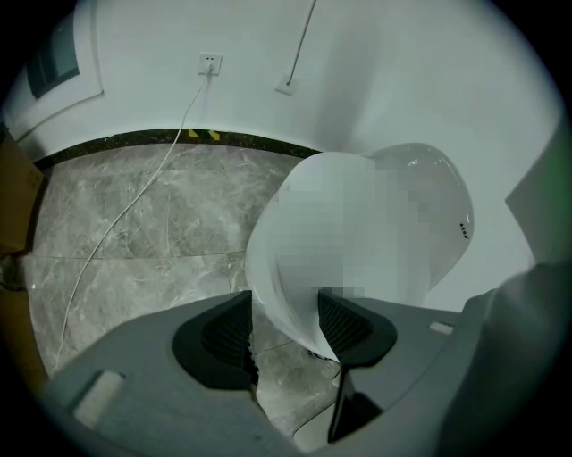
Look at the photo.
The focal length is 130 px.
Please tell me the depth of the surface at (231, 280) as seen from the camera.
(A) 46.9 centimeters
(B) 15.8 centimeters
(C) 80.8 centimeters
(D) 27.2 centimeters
A

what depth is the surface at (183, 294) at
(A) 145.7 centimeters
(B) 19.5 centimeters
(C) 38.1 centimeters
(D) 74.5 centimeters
C

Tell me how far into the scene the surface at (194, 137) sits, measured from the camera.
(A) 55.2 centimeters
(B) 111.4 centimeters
A

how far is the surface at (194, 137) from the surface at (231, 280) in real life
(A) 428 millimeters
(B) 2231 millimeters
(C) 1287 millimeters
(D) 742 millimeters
D

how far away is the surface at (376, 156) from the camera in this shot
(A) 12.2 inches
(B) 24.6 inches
A

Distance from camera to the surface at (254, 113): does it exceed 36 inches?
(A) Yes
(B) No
B

